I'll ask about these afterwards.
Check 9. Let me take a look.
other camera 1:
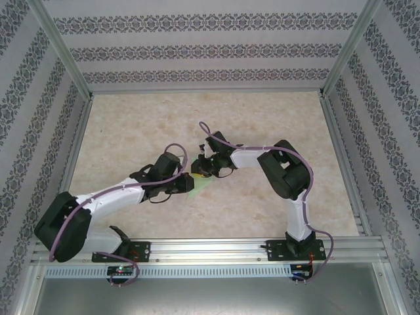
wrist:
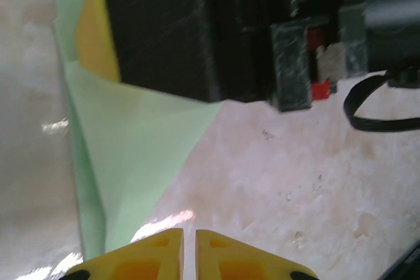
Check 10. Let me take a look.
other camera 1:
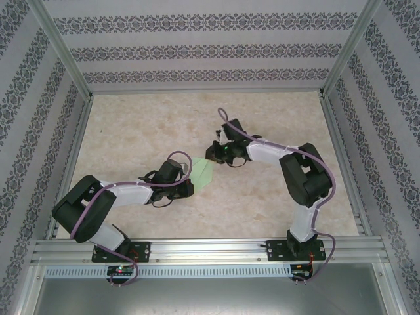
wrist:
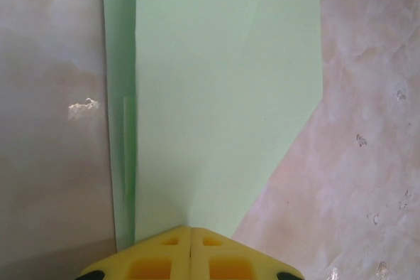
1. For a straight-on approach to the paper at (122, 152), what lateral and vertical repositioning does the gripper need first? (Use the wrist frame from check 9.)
3.5 centimetres to the left, 0.3 centimetres up.
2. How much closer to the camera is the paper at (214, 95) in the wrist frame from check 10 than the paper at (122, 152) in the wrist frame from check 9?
4.9 centimetres.
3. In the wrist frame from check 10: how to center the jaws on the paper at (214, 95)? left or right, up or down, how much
0.8 centimetres to the right, 4.3 centimetres up.
